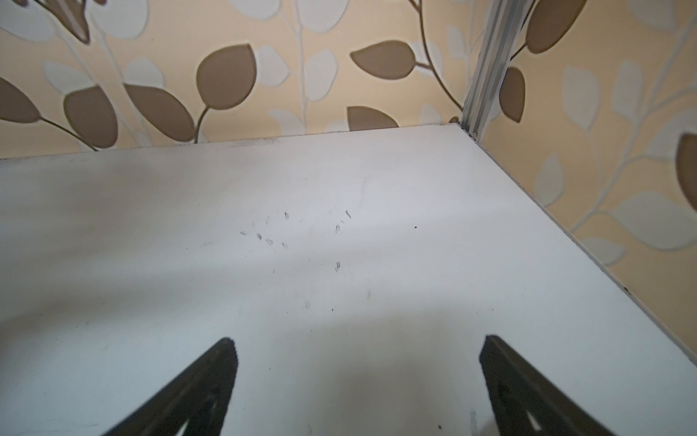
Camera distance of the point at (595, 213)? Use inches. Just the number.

10.7

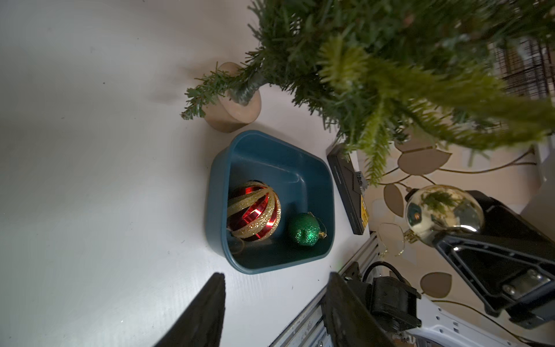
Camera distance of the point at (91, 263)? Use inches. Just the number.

6.8

